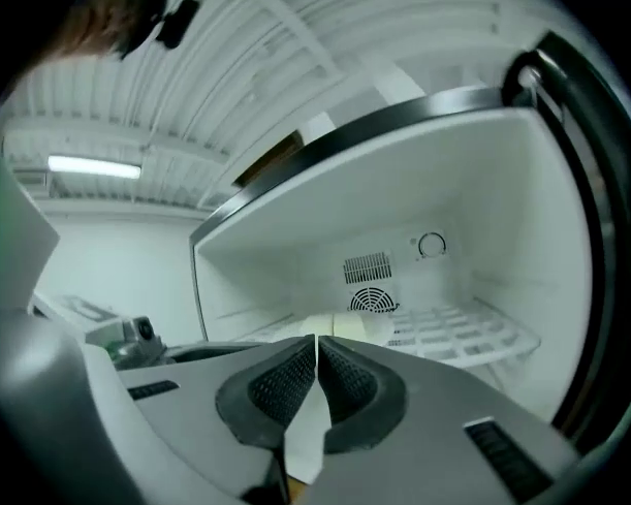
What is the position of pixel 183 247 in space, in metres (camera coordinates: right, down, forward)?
(-3.078, -0.152, 2.986)

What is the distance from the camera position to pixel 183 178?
7.351ft

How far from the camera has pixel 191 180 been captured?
2378 millimetres

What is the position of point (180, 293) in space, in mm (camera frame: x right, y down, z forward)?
(-3002, 888, 2730)

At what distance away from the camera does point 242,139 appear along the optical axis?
6.319ft

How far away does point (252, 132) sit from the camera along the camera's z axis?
1.82 metres

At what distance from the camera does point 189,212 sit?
2.84 m

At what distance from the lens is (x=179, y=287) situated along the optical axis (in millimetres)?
2739

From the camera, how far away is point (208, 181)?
100.62 inches

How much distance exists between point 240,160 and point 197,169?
91.7 centimetres

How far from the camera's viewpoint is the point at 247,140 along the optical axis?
1.90 meters

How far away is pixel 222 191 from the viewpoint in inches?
106.04

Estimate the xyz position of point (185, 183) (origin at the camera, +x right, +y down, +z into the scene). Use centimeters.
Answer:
(-251.6, -137.9, 237.5)
